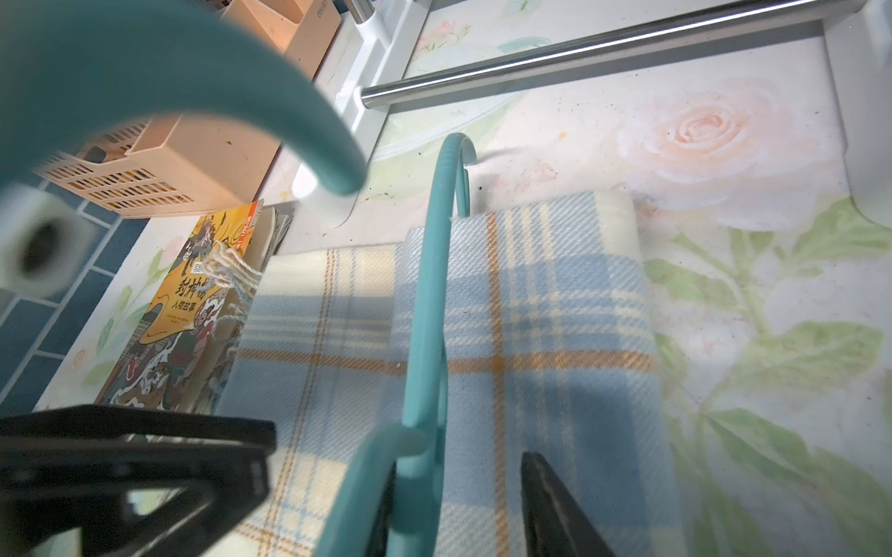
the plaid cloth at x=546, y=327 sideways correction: 4.5 cm to the right
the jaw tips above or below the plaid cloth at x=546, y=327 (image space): below
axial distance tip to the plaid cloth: 6.6 cm
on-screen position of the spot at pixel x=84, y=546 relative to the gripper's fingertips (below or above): below
